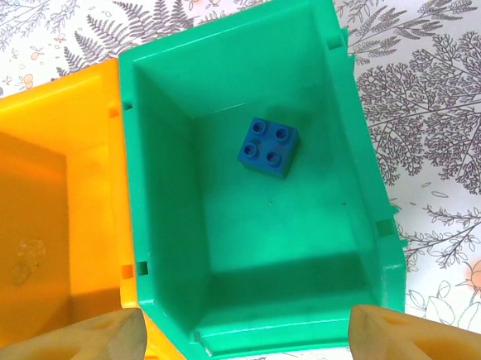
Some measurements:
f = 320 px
Starting from the middle of the photo, should the arm slide right or left to touch the green bin at <166, 248>? left
Starting from the centre of the picture, which direction leads toward the green bin at <166, 248>, left or right? left
